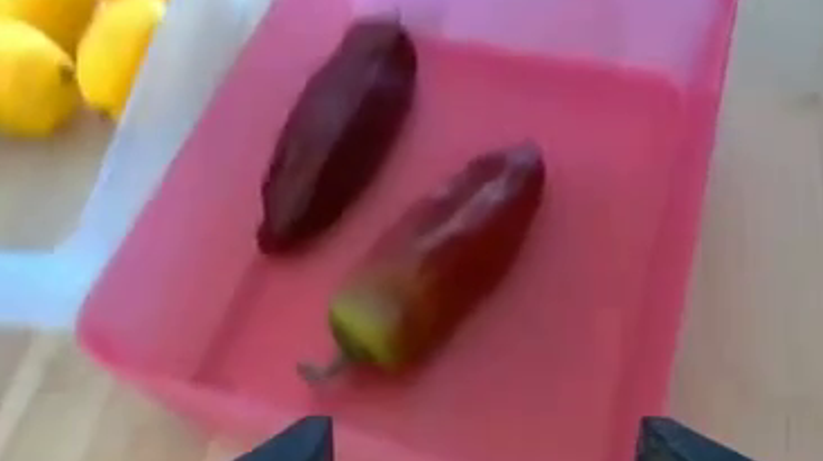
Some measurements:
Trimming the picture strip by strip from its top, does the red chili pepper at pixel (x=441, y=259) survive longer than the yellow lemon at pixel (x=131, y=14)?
Yes
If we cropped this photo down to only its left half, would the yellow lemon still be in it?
Yes
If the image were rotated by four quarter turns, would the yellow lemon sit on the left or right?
Left
